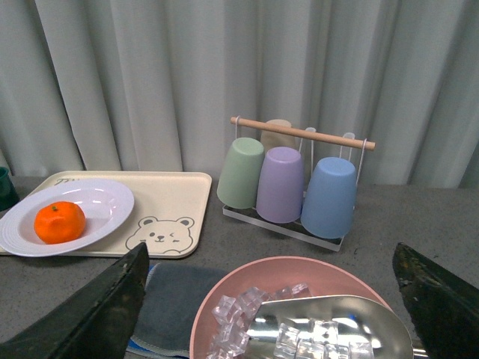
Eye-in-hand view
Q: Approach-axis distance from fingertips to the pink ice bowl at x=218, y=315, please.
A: About 12.4 cm along the axis.
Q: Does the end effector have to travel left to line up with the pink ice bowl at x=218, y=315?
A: yes
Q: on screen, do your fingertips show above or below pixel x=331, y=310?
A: In the 2D image, the fingertips are above pixel x=331, y=310.
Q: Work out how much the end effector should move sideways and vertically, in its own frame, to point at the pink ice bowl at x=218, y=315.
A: Go 3.1 cm to the left and 20.5 cm down.
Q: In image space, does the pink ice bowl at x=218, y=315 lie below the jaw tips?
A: Yes.
